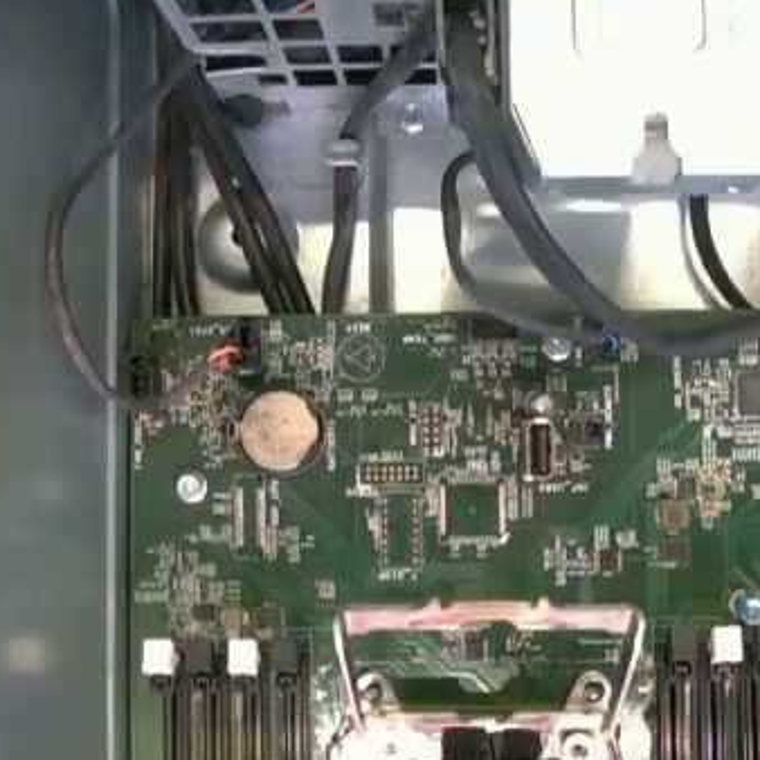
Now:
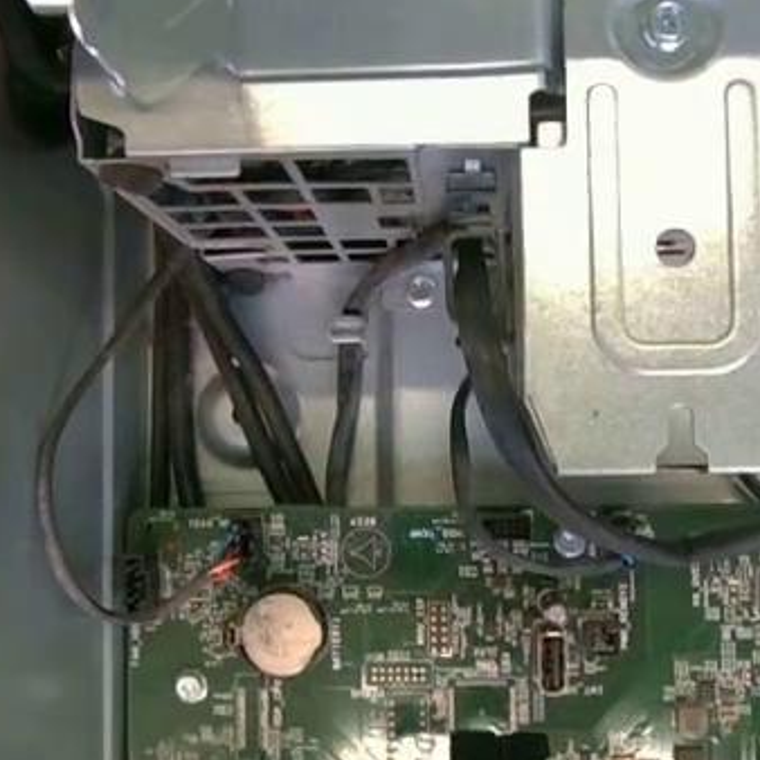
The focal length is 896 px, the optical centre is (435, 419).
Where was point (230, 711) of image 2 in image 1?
[229, 510]
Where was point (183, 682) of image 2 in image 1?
[184, 482]
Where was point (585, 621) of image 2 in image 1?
[571, 421]
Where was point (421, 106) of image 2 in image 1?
out of view
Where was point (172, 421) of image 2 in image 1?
[173, 243]
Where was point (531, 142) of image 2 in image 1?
out of view
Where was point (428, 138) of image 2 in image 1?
out of view
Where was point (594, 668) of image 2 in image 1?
[580, 467]
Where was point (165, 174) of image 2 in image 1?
out of view
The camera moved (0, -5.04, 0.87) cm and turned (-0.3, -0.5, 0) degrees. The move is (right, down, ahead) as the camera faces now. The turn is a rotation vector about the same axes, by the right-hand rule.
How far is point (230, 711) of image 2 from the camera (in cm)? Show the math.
Same point in image 1: (229, 510)
Lens distortion: small
Corrected for the turn = (229, 510) rotated by (0.3, 0.5, 0) degrees = (237, 505)
Parallax in y = 505 - 711 = -206 px
Pixels from centre = 505 - 419 = 86 px
Depth = (focal length * move down - pixels from centre * move ahead) / parallax = (896 * (-5.04) - 86 * 0.87) / (-206) = (-4515.84 - 74.82) / (-206) = -4590.66 / (-206) = 22.3 cm
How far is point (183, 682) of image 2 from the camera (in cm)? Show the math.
Same point in image 1: (184, 482)
Lens distortion: small
Corrected for the turn = (184, 482) rotated by (0.3, 0.5, 0) degrees = (192, 477)
Parallax in y = 477 - 682 = -205 px
Pixels from centre = 477 - 419 = 58 px
Depth = (focal length * move down - pixels from centre * move ahead) / parallax = (896 * (-5.04) - 58 * 0.87) / (-205) = (-4515.84 - 50.46) / (-205) = -4566.3 / (-205) = 22.3 cm
